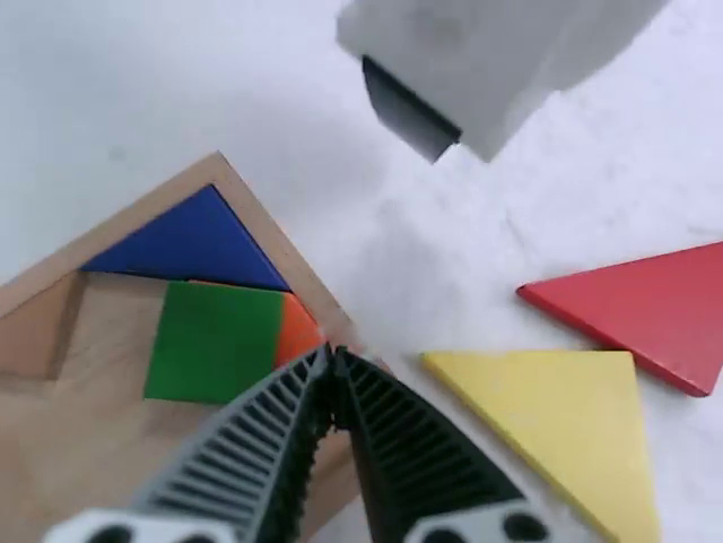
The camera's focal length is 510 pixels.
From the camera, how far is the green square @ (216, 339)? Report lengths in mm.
152 millimetres
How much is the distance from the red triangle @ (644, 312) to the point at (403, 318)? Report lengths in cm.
8.0 centimetres
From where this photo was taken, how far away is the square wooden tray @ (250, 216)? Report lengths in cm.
17.5 centimetres
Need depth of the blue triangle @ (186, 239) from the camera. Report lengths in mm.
171 millimetres
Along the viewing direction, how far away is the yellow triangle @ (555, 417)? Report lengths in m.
0.160 metres
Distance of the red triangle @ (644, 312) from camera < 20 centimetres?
Yes
